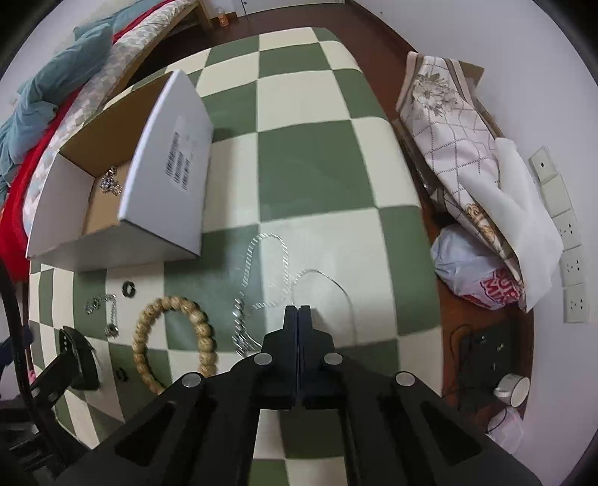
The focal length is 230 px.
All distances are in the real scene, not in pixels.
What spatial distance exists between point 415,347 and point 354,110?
180mm

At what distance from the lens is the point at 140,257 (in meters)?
0.132

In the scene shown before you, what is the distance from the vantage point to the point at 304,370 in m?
0.078

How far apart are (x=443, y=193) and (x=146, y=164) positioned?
529 millimetres

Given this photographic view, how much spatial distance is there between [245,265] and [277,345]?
0.062 meters

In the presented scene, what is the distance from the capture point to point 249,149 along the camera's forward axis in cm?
16.1

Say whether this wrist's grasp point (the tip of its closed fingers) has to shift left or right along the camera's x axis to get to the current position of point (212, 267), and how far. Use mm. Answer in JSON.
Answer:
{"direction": "left", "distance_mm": 56}

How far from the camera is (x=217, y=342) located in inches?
5.19

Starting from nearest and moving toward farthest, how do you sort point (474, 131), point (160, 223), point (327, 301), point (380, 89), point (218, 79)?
point (160, 223) → point (327, 301) → point (218, 79) → point (474, 131) → point (380, 89)

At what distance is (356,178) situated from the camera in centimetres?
14.5

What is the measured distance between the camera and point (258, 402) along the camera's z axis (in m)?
0.066

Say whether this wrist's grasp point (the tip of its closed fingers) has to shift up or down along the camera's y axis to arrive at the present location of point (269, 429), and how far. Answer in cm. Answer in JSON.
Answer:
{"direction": "down", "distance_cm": 7.5}

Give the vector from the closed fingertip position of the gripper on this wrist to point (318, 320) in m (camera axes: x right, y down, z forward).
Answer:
(0.011, 0.002, -0.001)

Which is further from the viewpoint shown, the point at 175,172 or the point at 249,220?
the point at 249,220

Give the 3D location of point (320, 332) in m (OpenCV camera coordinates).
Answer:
(0.011, 0.036, 0.100)

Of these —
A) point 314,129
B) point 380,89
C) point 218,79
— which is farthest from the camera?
point 380,89

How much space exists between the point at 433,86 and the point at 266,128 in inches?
20.27

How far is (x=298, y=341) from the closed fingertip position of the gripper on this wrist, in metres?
0.033

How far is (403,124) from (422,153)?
0.124 m

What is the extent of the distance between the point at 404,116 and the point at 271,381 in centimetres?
63.0

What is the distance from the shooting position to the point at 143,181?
3.46 inches

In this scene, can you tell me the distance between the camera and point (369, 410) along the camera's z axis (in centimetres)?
5.3

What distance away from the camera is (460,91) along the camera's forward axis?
0.376 meters

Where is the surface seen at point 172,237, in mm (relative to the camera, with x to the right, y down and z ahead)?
(-68, -9, 113)

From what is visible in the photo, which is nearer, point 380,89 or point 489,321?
point 489,321

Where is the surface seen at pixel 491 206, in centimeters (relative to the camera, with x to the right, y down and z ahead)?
(36.7, -9.1, 31.4)
